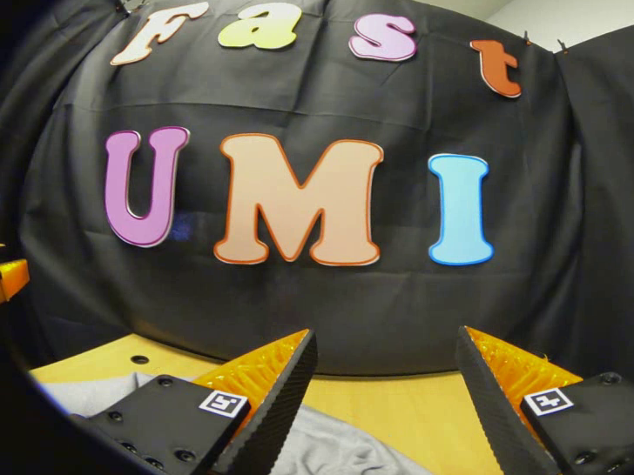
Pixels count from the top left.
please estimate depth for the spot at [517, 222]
The depth is 624 mm.
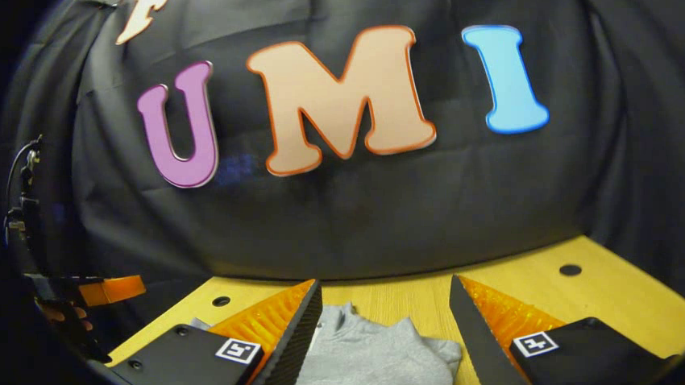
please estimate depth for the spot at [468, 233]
The depth is 528 mm.
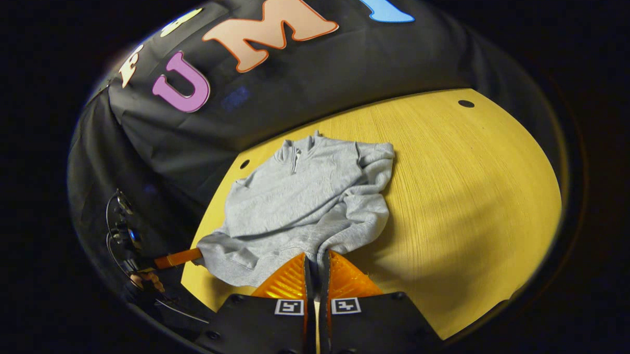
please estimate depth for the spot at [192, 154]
The depth is 675 mm.
